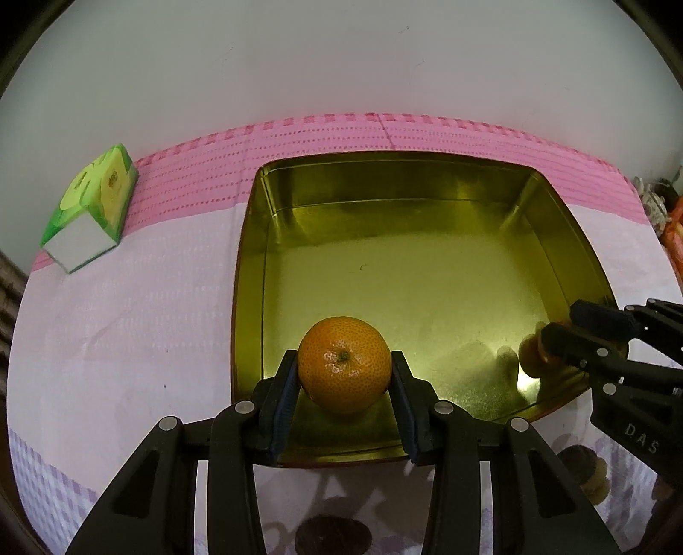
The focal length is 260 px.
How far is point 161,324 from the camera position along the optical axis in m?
0.156

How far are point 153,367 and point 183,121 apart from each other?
30.8 cm

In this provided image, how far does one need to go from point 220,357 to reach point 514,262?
0.223m

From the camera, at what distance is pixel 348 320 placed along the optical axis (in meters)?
0.106

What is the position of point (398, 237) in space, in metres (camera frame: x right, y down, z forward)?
(0.041, -0.038, 0.186)

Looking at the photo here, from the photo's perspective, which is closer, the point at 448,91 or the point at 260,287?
the point at 260,287

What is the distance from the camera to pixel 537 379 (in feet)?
0.435

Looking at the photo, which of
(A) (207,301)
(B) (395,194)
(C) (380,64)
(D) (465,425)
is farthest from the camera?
(C) (380,64)

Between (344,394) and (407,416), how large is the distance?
25mm

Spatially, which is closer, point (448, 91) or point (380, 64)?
point (380, 64)

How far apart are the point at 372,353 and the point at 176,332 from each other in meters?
0.138

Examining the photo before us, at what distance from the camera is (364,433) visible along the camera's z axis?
0.124m

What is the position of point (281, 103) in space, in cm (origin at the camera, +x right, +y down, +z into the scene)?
(-7.6, -22.9, 26.1)

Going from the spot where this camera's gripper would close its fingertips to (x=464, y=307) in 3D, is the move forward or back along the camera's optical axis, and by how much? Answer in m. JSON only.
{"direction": "forward", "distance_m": 0.028}

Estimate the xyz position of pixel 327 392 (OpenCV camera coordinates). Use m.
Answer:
(-0.006, 0.039, 0.093)

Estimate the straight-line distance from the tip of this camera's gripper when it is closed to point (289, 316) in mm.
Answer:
46

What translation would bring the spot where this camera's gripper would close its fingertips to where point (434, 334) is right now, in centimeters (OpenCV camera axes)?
(5.6, -0.7, 2.0)

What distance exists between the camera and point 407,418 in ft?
0.257

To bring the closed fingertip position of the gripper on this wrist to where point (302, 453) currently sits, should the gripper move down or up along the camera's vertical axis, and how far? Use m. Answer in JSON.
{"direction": "down", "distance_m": 0.052}

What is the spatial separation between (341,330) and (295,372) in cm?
2.6

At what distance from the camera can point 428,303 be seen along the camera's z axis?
16.1 cm

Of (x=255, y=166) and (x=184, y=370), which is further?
(x=255, y=166)

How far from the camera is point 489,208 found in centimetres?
20.1

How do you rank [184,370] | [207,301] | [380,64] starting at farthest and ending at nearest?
1. [380,64]
2. [207,301]
3. [184,370]

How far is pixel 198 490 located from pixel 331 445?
90mm

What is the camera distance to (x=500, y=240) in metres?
0.185

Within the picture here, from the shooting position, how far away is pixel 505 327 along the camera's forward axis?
0.496ft
